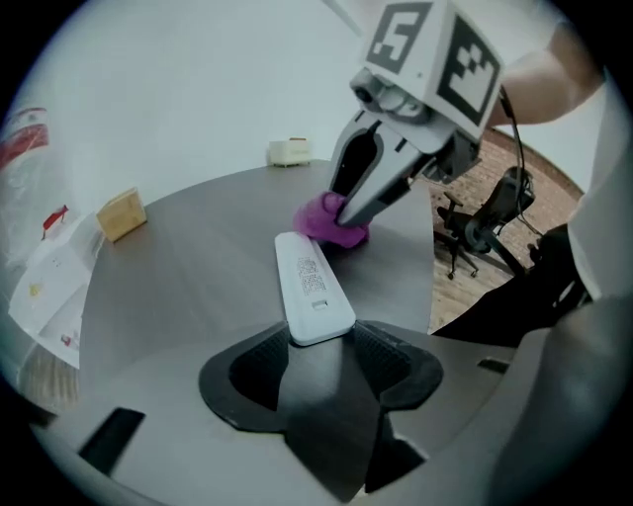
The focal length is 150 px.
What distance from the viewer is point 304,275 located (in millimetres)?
113

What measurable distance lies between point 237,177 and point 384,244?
60.4 cm

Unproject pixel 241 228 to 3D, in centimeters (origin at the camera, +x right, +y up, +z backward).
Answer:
(-12.2, 3.6, -22.0)

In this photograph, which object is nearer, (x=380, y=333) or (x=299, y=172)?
(x=380, y=333)

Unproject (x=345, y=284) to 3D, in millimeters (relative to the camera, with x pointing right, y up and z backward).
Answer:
(27, -33, -145)

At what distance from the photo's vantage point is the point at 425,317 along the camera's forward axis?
0.113 metres

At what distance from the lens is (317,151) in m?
0.991

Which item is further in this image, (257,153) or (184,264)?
(257,153)

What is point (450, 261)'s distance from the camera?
1.316 m

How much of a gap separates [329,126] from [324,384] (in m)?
1.383

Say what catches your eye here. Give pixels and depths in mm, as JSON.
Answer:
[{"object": "white remote control", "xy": [311, 288], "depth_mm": 107}, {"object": "cloth", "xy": [331, 222], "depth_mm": 148}]

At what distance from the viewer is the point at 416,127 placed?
7.0cm

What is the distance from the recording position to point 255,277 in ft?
0.481

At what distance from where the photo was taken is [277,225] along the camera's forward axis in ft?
0.749

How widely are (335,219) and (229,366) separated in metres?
0.138

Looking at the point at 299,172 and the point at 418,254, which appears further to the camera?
the point at 299,172

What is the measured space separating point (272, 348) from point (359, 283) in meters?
0.102

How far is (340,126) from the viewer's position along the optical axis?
1.056 metres
